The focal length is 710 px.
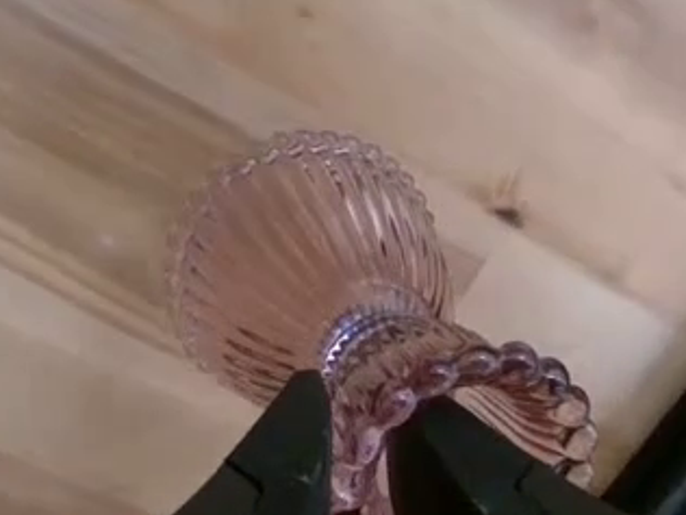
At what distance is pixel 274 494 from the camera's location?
2.59 inches

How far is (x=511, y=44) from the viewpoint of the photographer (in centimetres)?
18.4

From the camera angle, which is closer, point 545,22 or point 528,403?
point 528,403

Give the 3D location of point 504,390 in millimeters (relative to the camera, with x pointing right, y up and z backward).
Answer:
(24, -20, -108)

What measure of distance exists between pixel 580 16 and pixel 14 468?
197mm

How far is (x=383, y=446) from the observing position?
0.306ft

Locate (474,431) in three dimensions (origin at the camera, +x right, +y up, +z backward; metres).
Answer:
(0.015, -0.021, -0.083)

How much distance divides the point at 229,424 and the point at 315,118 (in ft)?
0.300

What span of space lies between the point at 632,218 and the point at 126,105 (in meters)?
0.145

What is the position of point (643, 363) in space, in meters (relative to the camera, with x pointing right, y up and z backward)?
(0.096, -0.034, -0.230)

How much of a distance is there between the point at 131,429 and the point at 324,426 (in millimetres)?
131

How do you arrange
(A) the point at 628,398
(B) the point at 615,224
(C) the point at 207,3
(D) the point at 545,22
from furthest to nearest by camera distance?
(A) the point at 628,398 → (B) the point at 615,224 → (D) the point at 545,22 → (C) the point at 207,3

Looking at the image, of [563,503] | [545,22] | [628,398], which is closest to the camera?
[563,503]

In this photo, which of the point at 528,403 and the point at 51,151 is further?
the point at 51,151

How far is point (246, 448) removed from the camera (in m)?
0.077

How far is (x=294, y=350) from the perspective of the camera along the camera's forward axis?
135 mm

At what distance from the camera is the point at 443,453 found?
0.077 meters

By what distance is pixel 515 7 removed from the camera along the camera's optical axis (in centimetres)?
18.1

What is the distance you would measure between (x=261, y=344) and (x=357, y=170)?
0.042 m

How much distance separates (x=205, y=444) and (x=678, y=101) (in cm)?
16.6

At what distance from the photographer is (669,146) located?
20.5 cm

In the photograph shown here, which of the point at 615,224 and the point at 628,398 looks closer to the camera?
the point at 615,224

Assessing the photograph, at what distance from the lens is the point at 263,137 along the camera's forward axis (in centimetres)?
17.7
